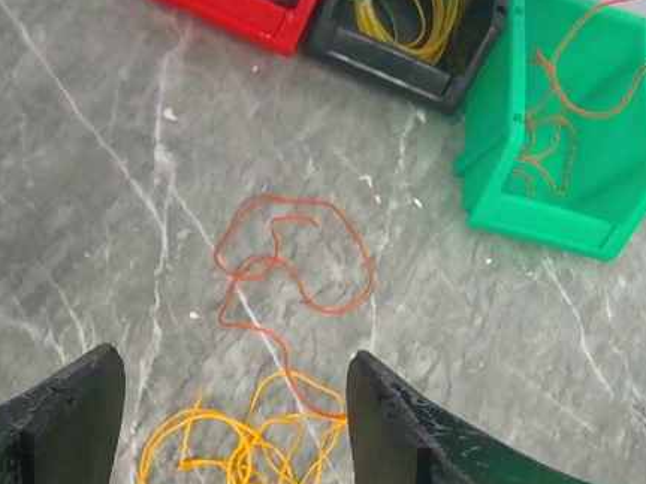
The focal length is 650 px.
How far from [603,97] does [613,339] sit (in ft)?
0.622

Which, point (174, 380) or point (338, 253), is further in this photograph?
point (338, 253)

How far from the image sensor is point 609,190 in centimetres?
50.2

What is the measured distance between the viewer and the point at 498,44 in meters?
0.484

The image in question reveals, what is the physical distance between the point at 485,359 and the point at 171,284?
0.736ft

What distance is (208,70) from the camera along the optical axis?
0.463 meters

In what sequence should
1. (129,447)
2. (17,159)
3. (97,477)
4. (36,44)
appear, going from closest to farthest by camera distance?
(97,477) → (129,447) → (17,159) → (36,44)

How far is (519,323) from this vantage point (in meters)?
0.481

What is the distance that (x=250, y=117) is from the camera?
461 millimetres

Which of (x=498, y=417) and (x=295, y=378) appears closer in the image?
(x=295, y=378)

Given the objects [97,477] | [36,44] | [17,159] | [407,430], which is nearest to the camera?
[407,430]

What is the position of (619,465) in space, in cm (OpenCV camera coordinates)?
(21.0, 16.0, 46.9)

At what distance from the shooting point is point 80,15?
442 mm

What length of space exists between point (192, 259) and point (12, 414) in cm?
31.8

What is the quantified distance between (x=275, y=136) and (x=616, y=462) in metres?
0.335

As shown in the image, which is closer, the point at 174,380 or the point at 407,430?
the point at 407,430

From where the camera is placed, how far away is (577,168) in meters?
0.541

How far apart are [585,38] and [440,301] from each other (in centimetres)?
23.7

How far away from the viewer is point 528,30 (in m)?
0.520

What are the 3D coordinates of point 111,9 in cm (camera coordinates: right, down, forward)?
(-15.0, -16.3, 45.2)

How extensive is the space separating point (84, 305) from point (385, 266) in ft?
0.670

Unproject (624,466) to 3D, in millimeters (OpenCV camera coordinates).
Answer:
(213, 161, 470)

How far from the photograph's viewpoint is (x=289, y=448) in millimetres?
389
